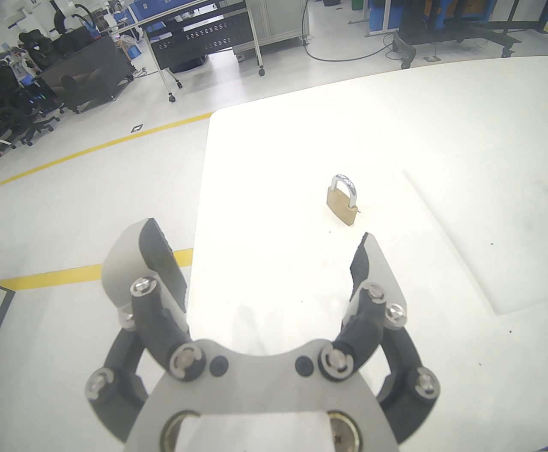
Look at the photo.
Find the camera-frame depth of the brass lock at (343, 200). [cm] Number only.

23.9

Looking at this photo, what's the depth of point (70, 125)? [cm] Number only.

274.3

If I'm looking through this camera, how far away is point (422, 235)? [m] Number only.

0.230

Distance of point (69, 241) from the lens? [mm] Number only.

1409

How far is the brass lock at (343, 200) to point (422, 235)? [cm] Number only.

10.0

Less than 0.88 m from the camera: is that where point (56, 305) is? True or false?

False

